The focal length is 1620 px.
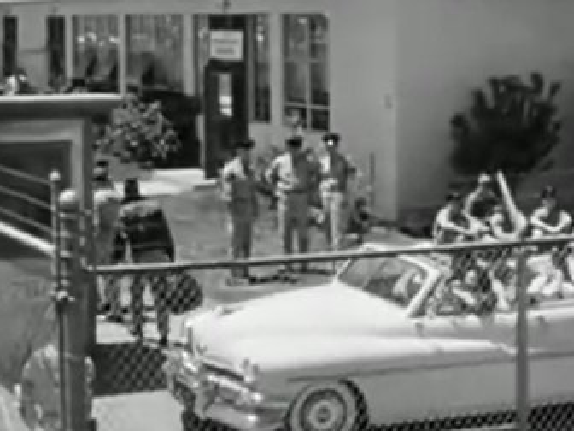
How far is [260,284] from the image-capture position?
18.0 metres

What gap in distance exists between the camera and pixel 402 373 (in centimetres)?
1036

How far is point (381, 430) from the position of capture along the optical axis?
10464mm

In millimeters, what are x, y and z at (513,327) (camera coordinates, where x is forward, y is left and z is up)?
(10748, -1485, -734)

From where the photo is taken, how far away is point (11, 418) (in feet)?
26.3

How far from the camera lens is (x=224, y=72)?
95.0ft

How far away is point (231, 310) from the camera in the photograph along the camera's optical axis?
11.1m

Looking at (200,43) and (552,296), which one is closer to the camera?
(552,296)

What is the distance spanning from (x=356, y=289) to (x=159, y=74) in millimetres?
23390

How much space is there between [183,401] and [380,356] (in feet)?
4.61

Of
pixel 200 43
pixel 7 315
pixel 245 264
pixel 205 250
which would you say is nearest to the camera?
pixel 245 264

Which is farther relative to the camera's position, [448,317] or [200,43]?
[200,43]

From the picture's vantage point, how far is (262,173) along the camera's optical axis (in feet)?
82.2

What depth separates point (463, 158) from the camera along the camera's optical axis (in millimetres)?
22830

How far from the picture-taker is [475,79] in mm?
23472

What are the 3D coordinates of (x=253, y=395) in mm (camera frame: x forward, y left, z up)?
(10005, 206, -1109)

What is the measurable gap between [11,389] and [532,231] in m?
9.49

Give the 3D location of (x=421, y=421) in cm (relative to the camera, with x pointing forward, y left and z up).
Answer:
(1048, -86, -132)

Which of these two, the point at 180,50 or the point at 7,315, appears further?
the point at 180,50

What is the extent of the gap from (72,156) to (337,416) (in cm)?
282

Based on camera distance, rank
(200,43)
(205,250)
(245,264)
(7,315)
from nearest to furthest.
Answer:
(245,264)
(7,315)
(205,250)
(200,43)

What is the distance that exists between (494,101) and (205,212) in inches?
181

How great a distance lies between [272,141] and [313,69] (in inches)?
79.7
